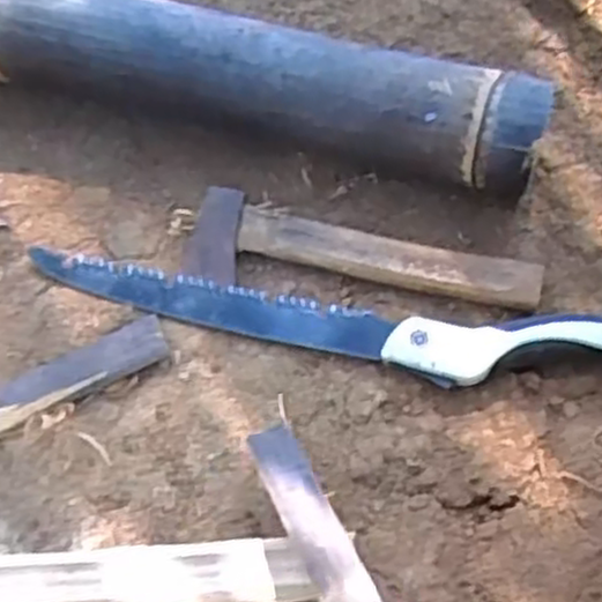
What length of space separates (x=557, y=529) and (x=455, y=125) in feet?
0.99

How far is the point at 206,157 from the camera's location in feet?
2.42

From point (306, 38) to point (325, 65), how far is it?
0.093 feet

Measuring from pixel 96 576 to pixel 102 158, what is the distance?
1.087ft

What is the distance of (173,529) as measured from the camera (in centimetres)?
63.0

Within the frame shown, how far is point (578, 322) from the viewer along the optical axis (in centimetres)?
64.4

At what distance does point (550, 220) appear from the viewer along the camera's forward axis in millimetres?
703

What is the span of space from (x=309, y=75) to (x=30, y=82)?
0.24 metres

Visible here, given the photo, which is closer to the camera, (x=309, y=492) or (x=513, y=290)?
(x=309, y=492)

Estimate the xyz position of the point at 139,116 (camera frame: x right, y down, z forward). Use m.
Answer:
(-0.132, -0.153, 0.733)

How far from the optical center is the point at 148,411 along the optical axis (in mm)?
660

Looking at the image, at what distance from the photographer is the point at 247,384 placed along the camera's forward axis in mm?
667

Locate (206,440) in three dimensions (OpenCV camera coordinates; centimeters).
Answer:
(-6.8, 10.1, 65.1)

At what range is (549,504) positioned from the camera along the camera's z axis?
0.63 m

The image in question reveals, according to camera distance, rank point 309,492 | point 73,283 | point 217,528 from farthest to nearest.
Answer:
point 73,283
point 217,528
point 309,492

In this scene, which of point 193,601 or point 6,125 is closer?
point 193,601

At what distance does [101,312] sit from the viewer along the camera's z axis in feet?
2.25

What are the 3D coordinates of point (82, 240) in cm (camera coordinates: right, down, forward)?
(-17.2, -4.8, 71.3)

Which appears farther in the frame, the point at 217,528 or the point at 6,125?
the point at 6,125

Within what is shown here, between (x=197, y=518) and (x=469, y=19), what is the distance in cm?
48.9

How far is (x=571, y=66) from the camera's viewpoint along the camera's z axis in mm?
760

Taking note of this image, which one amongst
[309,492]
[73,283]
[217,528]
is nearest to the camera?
[309,492]

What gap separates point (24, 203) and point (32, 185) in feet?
0.06
